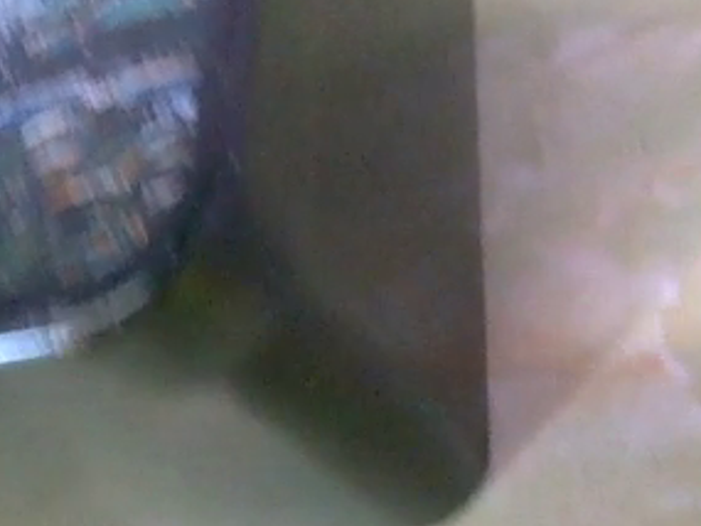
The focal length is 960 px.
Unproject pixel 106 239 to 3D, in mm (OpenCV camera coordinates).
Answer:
(-19, -2, 76)

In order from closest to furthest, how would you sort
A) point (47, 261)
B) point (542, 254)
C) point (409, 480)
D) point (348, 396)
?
point (47, 261) → point (348, 396) → point (409, 480) → point (542, 254)

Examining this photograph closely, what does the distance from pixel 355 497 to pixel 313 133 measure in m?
0.053

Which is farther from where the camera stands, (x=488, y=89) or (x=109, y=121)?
(x=488, y=89)

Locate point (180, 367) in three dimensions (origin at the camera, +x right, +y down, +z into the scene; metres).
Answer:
(-0.015, 0.009, 0.083)

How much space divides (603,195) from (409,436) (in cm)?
6.1

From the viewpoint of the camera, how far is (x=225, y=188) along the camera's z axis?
3.08 inches

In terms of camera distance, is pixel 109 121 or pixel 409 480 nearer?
pixel 109 121

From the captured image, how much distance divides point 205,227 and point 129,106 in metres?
0.014

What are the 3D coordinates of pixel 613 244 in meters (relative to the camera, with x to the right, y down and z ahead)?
(0.042, -0.003, 0.153)

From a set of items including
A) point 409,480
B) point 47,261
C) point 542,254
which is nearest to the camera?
point 47,261

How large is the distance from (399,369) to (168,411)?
0.031 m

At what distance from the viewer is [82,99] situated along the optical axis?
0.281 ft

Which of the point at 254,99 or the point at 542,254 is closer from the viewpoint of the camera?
the point at 254,99

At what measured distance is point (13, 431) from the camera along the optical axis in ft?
0.314

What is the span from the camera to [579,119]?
0.166 m

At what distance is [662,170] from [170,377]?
0.101 m

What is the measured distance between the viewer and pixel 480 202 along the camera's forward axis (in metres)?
0.166

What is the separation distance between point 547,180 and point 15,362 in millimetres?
107

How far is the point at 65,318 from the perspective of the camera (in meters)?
0.075

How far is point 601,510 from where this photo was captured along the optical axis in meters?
0.136

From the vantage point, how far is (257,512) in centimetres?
13.2

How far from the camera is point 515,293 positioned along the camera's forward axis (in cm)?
15.6
